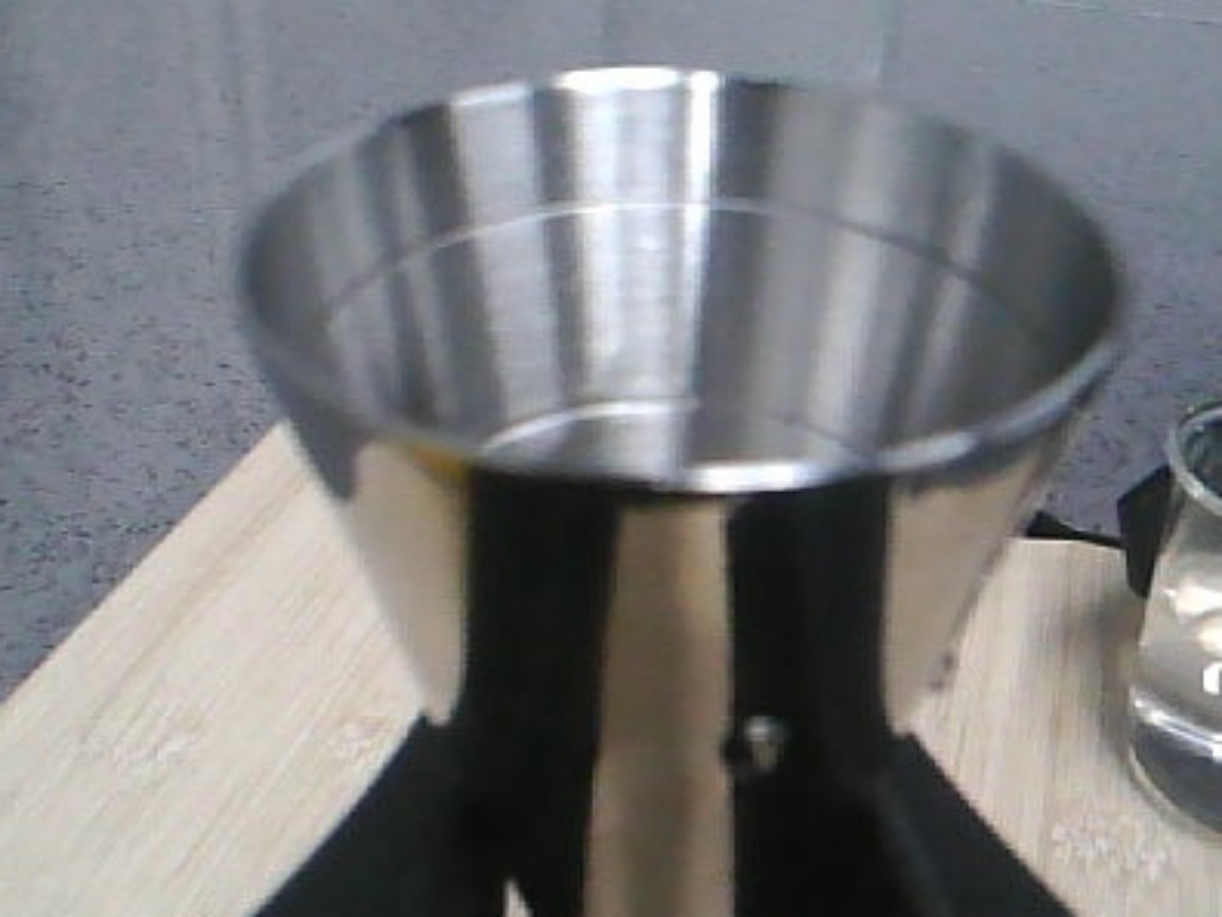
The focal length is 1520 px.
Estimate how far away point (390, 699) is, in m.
0.273
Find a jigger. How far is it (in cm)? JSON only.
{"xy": [683, 375], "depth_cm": 11.0}
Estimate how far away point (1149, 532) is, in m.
0.268
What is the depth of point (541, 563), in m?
0.068
